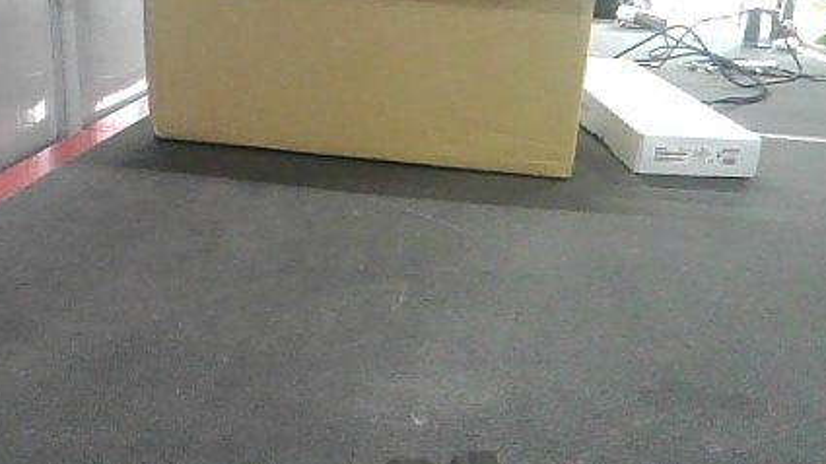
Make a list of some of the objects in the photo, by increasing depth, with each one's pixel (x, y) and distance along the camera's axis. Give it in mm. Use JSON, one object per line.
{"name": "white box", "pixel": [652, 125], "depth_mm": 1103}
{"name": "black cable", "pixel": [739, 78], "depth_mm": 1878}

